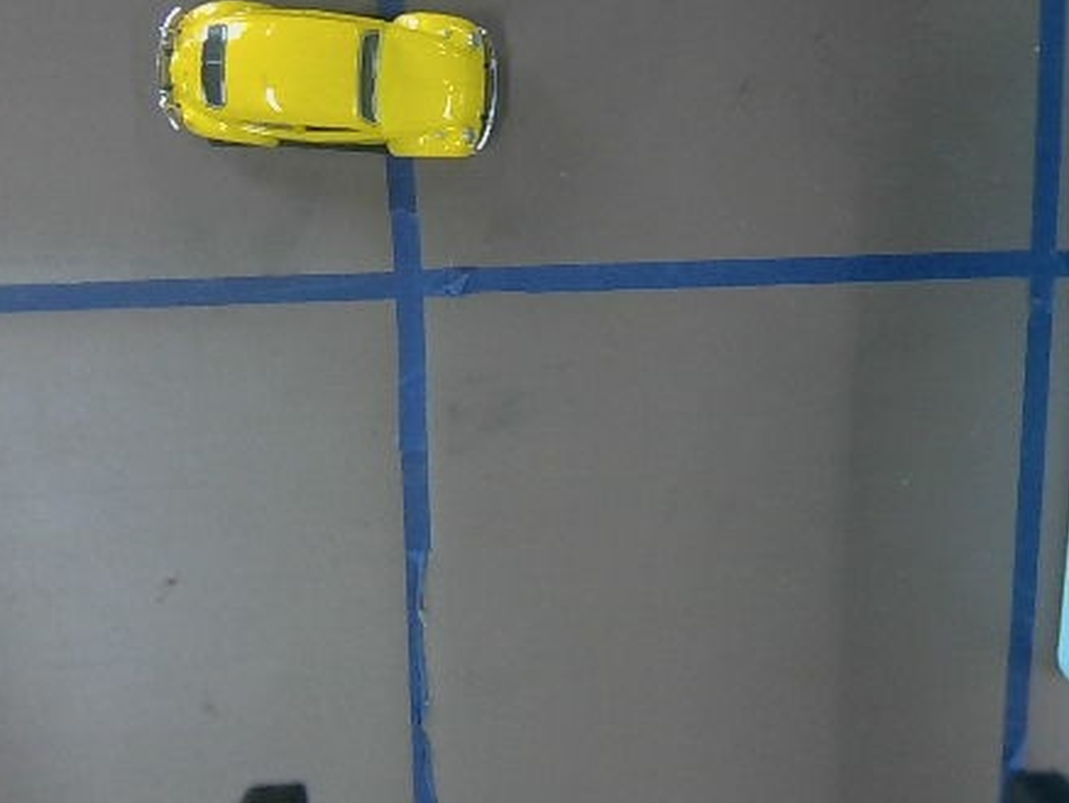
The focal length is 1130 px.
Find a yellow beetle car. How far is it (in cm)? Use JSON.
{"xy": [258, 74], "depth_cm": 36.8}
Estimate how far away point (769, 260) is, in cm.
42.1
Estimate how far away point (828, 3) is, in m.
0.41
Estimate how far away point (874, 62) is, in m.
0.41
